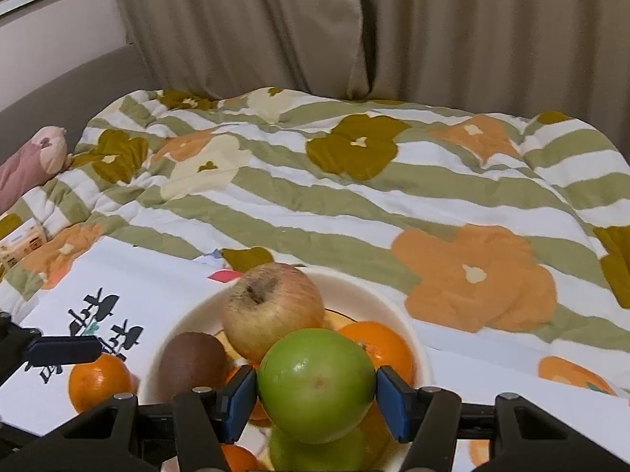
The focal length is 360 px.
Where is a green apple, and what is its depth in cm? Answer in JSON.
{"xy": [314, 377], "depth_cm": 12.4}
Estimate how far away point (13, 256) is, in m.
0.714
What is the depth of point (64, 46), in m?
0.983
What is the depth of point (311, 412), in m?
0.122
